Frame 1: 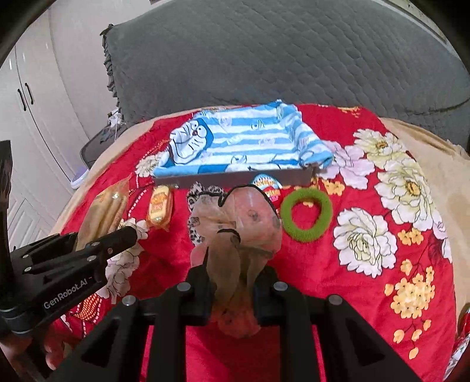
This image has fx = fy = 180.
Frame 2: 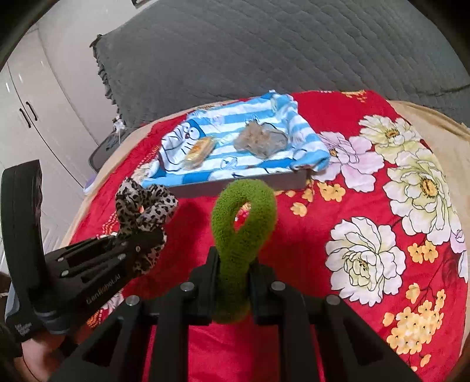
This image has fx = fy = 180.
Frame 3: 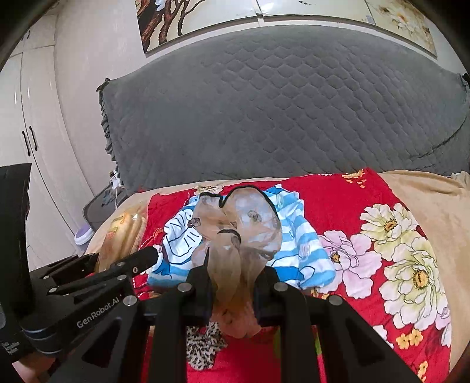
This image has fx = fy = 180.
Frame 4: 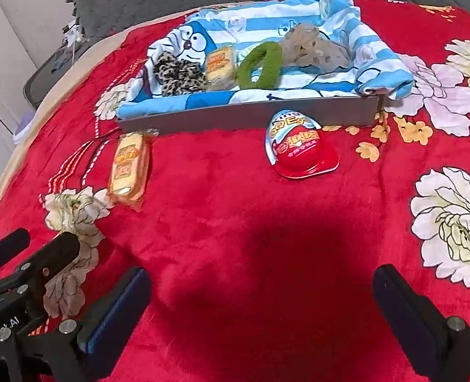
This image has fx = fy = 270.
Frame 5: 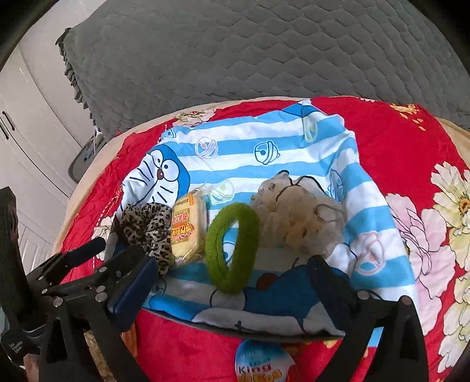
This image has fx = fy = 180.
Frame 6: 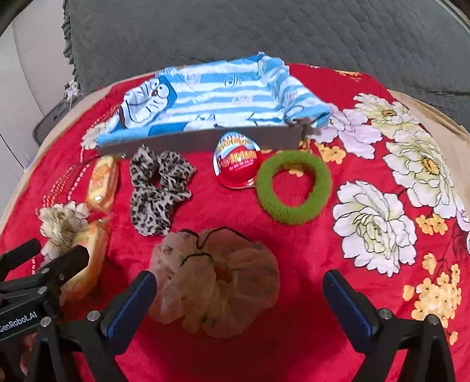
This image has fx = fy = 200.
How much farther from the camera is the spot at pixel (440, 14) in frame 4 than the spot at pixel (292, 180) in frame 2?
5.9 centimetres
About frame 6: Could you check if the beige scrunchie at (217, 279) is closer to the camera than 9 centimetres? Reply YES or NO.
NO
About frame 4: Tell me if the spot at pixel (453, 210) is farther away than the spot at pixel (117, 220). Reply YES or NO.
NO
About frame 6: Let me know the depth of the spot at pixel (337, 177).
about 20.4 centimetres
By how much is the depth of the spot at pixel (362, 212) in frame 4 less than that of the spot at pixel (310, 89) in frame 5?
15.3 centimetres
